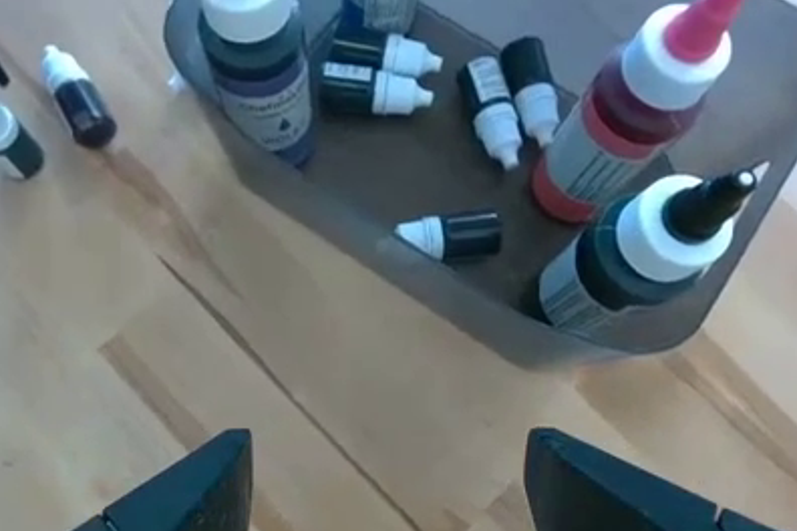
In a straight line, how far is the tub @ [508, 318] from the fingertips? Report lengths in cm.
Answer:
12.6
